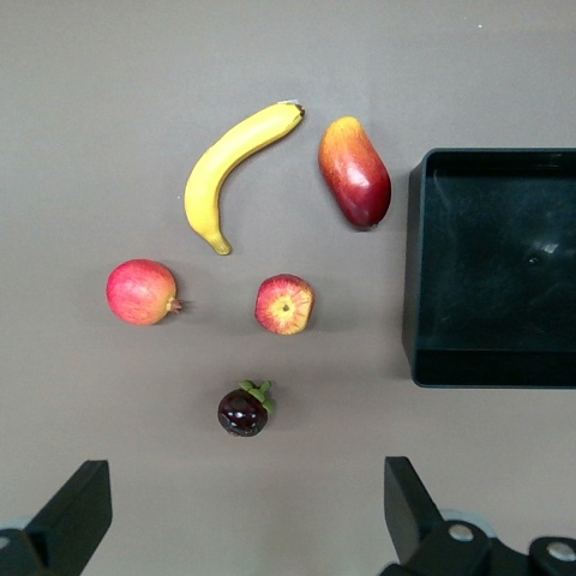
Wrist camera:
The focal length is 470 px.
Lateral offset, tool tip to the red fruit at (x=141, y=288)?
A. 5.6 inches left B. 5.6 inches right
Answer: A
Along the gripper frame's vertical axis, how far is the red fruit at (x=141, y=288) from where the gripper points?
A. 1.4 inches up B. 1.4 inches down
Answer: A
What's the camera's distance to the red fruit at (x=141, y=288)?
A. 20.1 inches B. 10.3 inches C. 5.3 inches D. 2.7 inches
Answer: A
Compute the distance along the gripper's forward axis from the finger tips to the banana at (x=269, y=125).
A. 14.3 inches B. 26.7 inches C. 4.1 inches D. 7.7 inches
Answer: A
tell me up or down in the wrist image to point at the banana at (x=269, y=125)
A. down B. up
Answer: B
